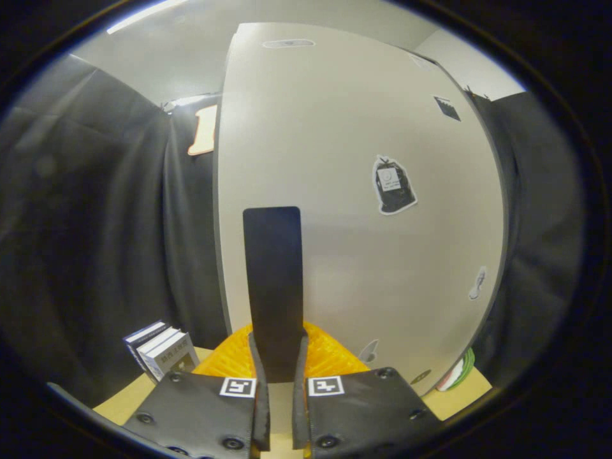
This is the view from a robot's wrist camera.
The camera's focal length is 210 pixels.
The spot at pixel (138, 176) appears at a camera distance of 568 mm.
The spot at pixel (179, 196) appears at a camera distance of 705 mm.
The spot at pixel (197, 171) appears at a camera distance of 727 mm.
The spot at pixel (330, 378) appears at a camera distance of 65 mm.
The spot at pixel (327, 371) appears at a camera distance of 77 mm.
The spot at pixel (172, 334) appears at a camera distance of 398 mm.
